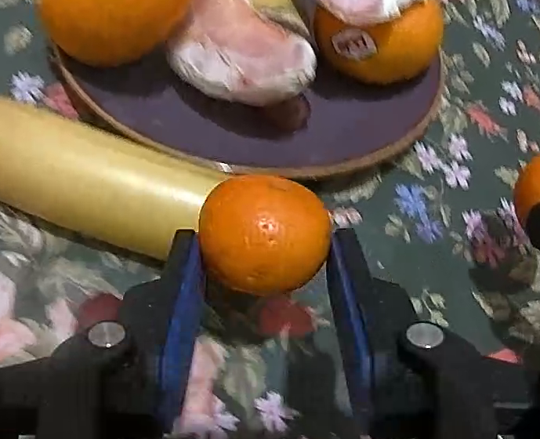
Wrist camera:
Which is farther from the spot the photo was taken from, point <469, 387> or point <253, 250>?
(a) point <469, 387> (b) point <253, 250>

b

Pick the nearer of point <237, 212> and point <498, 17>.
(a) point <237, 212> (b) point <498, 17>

a

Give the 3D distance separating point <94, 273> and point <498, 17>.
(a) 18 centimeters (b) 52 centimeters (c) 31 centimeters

c

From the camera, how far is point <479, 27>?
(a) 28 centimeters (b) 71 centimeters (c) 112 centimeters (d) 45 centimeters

a

